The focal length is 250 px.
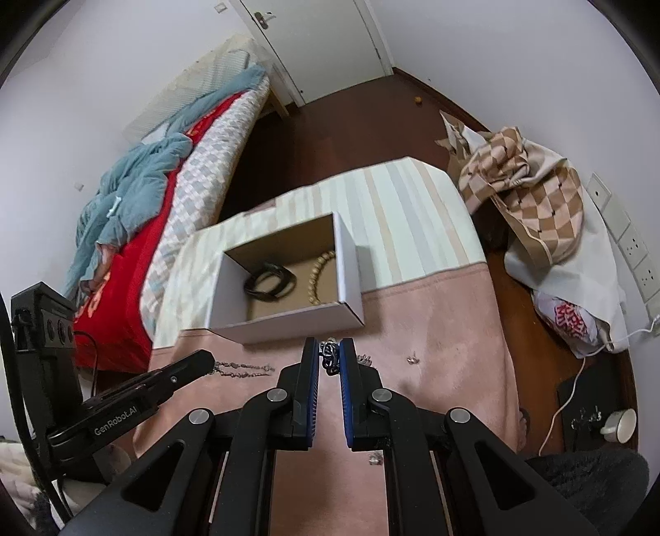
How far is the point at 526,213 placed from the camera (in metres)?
0.491

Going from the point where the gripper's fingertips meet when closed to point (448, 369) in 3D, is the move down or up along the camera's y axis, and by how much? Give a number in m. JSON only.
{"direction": "down", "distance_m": 0.053}

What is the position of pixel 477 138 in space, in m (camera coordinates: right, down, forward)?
(0.503, -0.480, 0.650)

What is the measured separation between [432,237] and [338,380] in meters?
0.207

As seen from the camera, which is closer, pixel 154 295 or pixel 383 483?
pixel 383 483

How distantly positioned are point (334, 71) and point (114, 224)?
6.678ft

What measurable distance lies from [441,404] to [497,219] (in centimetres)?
57.7

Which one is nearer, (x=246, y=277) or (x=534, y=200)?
(x=246, y=277)

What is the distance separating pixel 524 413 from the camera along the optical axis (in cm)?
42.9

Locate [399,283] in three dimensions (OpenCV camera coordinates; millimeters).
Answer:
(84, 4, 291)

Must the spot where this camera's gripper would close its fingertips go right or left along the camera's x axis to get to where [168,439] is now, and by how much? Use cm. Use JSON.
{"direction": "left", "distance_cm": 4.4}

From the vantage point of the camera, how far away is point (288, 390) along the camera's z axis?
82 millimetres

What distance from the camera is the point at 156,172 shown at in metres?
0.676

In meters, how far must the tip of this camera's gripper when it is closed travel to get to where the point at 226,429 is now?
0.075

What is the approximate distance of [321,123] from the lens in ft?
5.057

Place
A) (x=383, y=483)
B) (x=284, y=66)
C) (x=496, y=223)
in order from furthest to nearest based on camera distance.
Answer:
(x=284, y=66) → (x=496, y=223) → (x=383, y=483)

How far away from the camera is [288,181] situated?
1300 mm

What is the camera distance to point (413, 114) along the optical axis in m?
1.215

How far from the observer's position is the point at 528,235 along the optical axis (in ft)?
1.446

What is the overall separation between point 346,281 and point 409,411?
18.5 cm

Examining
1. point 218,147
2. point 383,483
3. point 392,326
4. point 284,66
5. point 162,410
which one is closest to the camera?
point 383,483

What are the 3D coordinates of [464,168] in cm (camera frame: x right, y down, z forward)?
(39.2, -32.1, 60.6)

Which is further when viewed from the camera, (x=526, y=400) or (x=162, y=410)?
(x=526, y=400)

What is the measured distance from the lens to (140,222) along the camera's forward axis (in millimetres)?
626

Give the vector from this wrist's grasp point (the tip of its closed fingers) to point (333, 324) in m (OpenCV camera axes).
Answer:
(0.005, 0.011, 0.142)

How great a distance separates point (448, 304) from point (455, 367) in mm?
69

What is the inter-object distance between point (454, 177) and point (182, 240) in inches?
31.66
